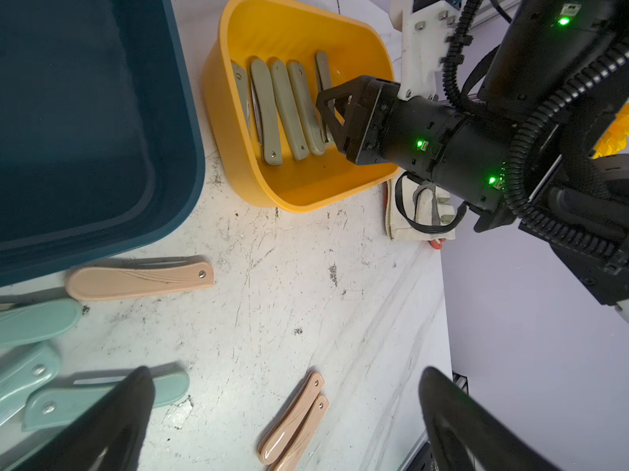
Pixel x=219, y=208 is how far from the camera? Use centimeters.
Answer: It's 23.9 centimeters away.
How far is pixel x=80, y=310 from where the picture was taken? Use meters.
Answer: Roughly 0.160 meters.
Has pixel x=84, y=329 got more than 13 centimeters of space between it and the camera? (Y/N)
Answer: Y
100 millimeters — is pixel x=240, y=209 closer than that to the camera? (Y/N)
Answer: N
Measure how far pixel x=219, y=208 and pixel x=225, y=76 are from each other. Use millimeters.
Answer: That's roughly 104 millimeters.
